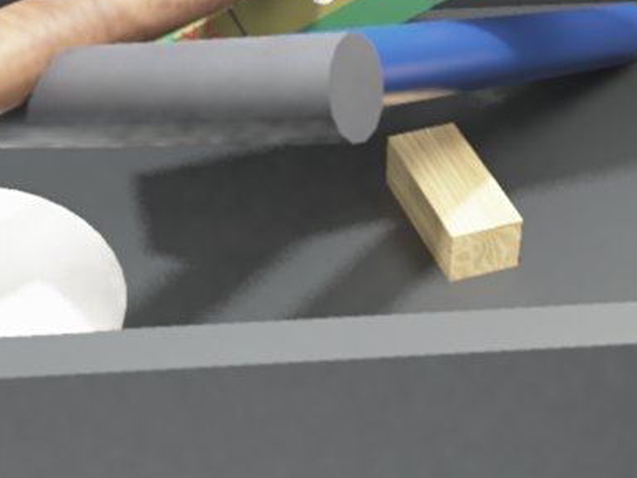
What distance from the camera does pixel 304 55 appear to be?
0.41 m

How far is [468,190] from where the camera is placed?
2.032 ft

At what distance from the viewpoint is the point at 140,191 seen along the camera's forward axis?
25.69 inches

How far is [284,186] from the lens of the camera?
2.148ft

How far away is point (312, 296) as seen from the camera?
0.61m

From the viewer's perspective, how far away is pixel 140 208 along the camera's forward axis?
2.115ft

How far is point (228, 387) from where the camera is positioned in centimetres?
34.5

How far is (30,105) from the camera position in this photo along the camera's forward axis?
446 mm

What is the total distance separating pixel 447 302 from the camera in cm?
60.4
